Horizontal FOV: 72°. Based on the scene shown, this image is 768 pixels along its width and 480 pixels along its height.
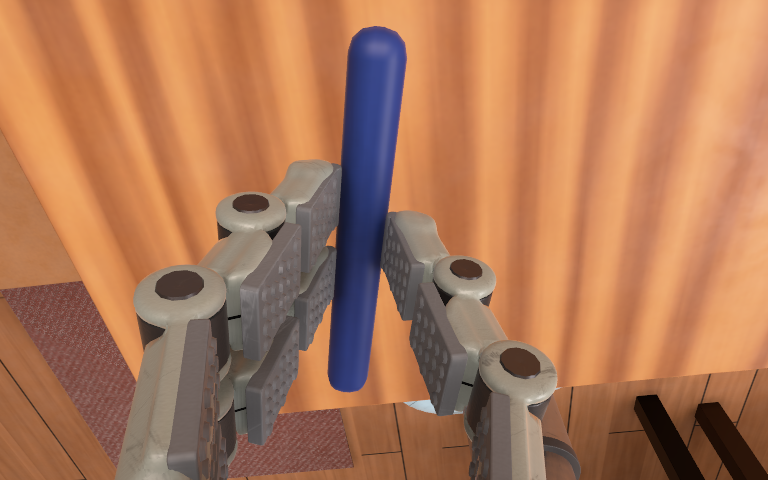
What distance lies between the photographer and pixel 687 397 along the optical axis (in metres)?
1.57

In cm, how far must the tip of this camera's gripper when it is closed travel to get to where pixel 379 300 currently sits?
20.8

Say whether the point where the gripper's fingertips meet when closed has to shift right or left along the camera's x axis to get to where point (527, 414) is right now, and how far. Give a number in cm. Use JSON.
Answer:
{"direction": "right", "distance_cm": 3.2}

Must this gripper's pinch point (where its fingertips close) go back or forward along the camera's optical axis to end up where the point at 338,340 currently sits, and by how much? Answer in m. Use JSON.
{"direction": "forward", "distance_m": 0.022}

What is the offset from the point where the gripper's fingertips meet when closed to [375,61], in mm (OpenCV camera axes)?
(5, -43, -26)

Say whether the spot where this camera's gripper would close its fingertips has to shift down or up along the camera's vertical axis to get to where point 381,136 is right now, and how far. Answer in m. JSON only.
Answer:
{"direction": "up", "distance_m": 0.028}

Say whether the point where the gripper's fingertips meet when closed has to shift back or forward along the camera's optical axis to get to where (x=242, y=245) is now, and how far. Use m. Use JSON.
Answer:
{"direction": "back", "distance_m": 0.041}

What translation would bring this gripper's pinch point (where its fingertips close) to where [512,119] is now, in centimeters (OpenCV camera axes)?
(7.5, -6.7, 13.8)

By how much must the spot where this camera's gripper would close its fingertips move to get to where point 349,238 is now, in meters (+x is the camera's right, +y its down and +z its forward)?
(-0.003, -0.003, 0.001)

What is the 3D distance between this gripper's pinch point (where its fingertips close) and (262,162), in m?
0.17

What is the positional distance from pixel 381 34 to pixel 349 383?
111 millimetres

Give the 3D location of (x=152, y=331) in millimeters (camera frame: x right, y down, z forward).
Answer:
(-38, 15, 86)

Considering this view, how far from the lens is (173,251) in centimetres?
32.6

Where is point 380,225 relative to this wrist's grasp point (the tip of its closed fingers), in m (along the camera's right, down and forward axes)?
(0.006, -0.007, 0.000)

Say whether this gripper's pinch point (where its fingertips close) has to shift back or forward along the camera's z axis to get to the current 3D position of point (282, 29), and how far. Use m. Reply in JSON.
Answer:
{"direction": "forward", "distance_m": 0.112}

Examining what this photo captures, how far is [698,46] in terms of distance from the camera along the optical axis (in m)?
0.27

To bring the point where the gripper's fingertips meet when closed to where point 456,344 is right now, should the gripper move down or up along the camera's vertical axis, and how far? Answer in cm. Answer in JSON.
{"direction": "down", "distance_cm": 1.8}

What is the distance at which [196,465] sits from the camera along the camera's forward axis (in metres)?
0.07
